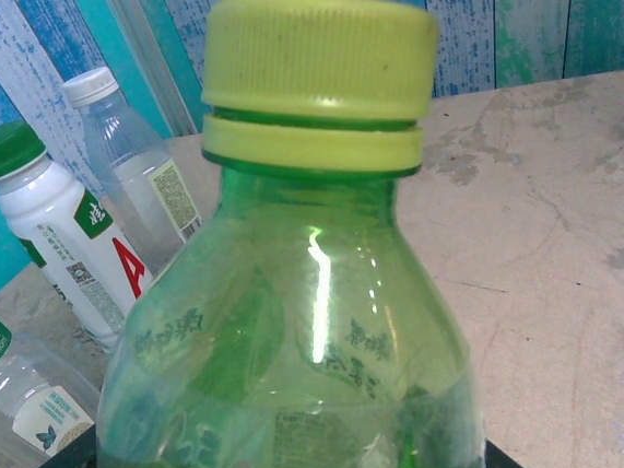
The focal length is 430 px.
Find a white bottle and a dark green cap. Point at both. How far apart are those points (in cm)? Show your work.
White bottle: at (69, 234), depth ≈ 26.4 cm
Dark green cap: at (6, 148), depth ≈ 23.8 cm
Difference across the image ≈ 5.2 cm
Depth difference = 26.4 - 23.8 = 2.6 cm
Distance = √(difference across the image² + depth difference²) = √(5.2² + 2.6²) = 5.8 cm
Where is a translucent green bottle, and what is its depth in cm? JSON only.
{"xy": [290, 383], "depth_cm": 5.0}
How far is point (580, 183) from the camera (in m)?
0.36
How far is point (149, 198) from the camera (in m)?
0.37
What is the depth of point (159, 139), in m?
0.37
